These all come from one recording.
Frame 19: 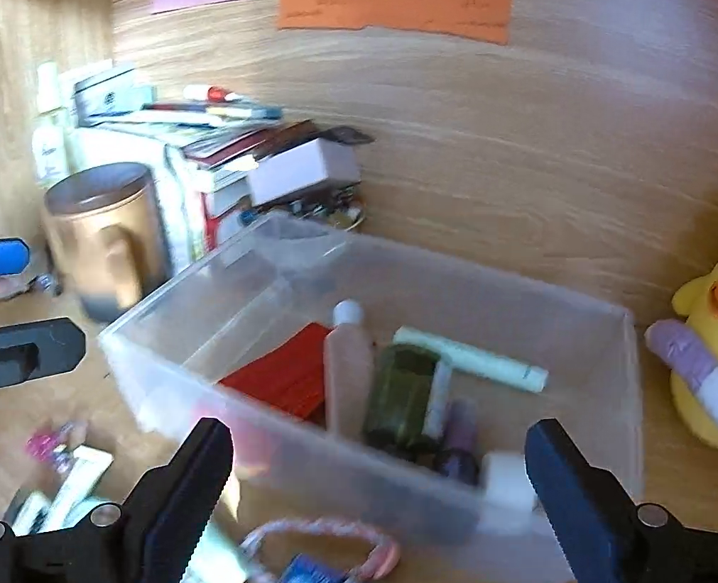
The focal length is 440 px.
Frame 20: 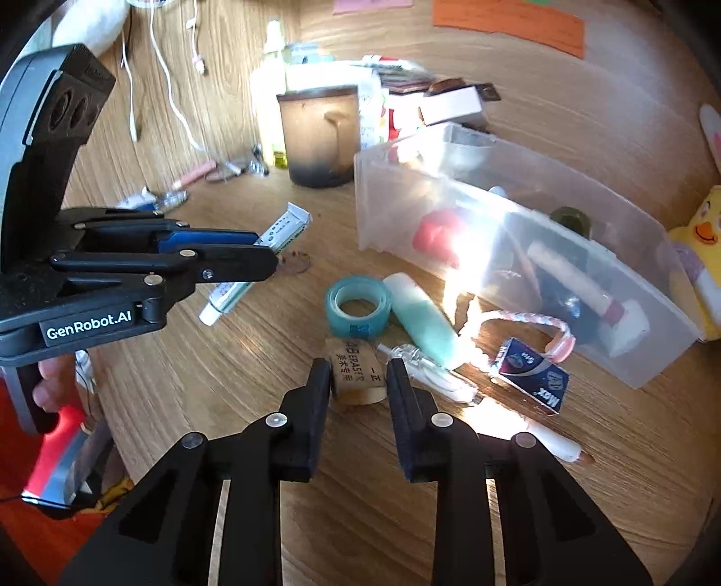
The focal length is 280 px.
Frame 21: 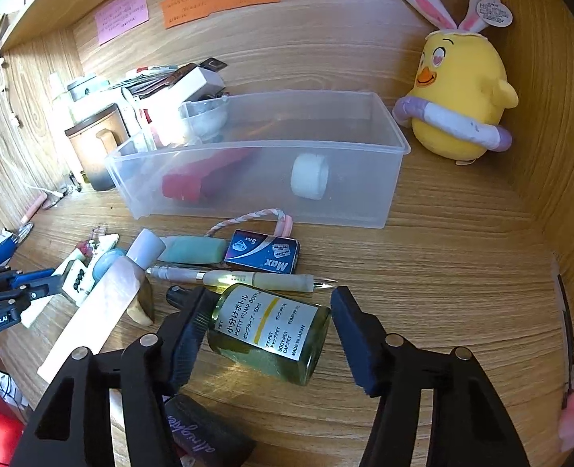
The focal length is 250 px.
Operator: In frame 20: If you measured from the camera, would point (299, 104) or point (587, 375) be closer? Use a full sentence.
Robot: Checking point (299, 104) against point (587, 375), the one with less depth is point (587, 375).
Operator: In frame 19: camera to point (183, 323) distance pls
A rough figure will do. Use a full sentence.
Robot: Point (183, 323) lies at roughly 25 cm from the camera.
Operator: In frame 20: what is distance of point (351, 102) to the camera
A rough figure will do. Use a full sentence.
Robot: Point (351, 102) lies at roughly 23 cm from the camera.
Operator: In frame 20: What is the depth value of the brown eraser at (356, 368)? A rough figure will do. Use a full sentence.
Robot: Looking through the camera, the brown eraser at (356, 368) is about 12 cm away.
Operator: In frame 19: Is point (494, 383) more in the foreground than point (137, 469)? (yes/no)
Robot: No.
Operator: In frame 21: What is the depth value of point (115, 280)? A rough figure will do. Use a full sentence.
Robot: The distance from the camera to point (115, 280) is 13 cm.
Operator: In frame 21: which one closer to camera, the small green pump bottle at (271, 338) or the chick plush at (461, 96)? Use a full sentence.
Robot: Between the small green pump bottle at (271, 338) and the chick plush at (461, 96), the one that comes first in depth is the small green pump bottle.
